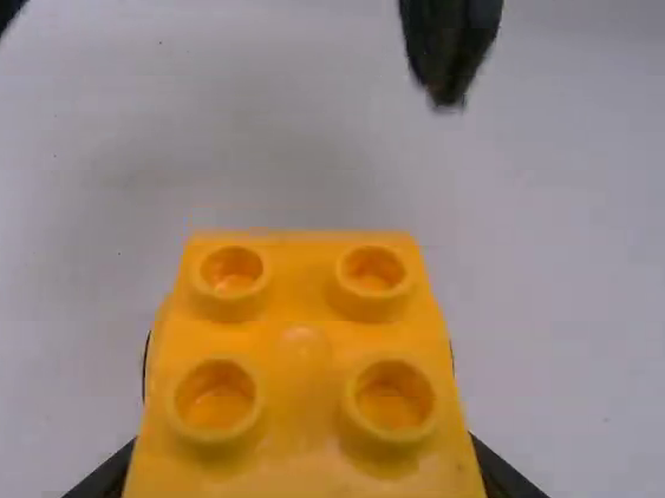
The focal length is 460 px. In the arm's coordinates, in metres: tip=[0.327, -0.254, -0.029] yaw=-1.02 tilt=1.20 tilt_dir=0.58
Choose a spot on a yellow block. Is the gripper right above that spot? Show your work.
Yellow block: pixel (304, 439)
Spot straight below the gripper: (299, 454)
Offset right in the image ~ 0.002 m
Offset up in the image ~ -0.012 m (measured in the arm's xy plane; from this camera angle, the point appears above the landing spot)
Image right, in the arm's axes = (cos(yaw), sin(yaw)) = (cos(-1.02), sin(-1.02)) = (0.523, -0.852)
Image up, in the arm's axes = (-sin(yaw), cos(yaw)) = (0.852, 0.523)
Move = offset right * image right + offset up * image up = 0.002 * (0.523, -0.852) + (-0.012) * (0.852, 0.523) = (-0.009, -0.008) m
Goal = tip + move = (0.327, -0.254) + (-0.009, -0.008) = (0.318, -0.262) m
Length of the move = sqrt((-0.009)**2 + (-0.008)**2) = 0.012 m
Lined up (within 0.02 m)? 0.012 < 0.02, so yes
